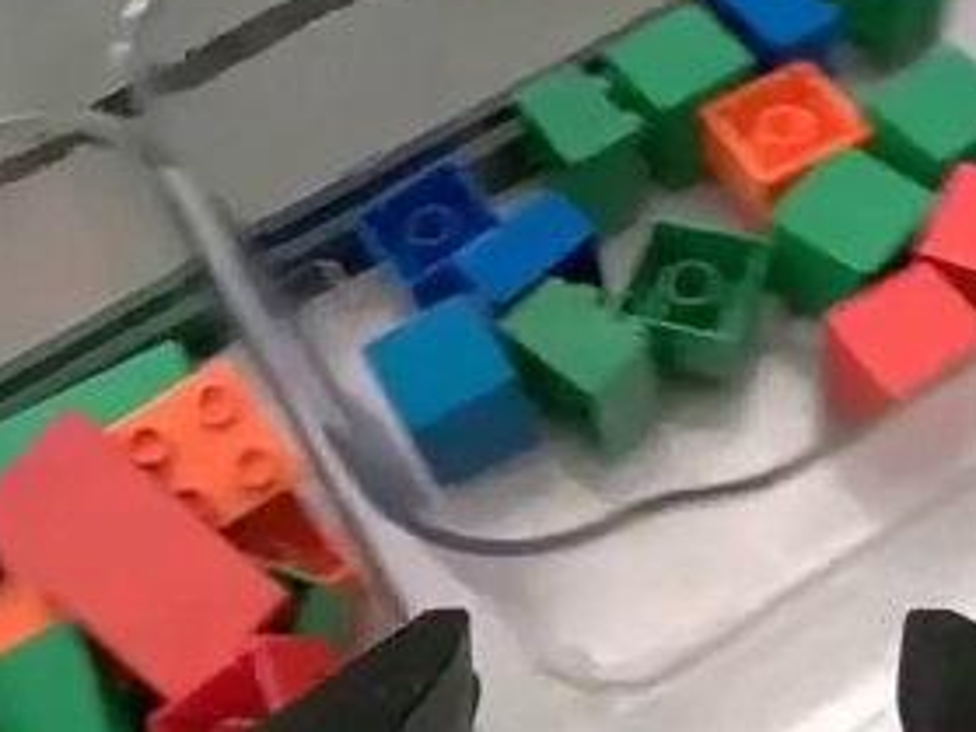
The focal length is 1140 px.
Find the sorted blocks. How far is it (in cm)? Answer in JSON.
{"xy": [778, 155], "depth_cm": 30.1}
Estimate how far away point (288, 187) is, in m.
0.34
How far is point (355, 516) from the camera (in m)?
0.29
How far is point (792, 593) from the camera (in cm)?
27.0
